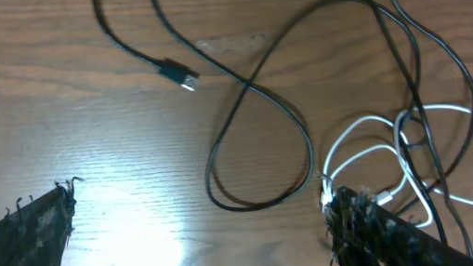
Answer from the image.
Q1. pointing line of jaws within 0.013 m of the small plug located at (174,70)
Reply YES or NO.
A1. NO.

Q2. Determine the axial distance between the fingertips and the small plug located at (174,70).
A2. It's 0.221 m.

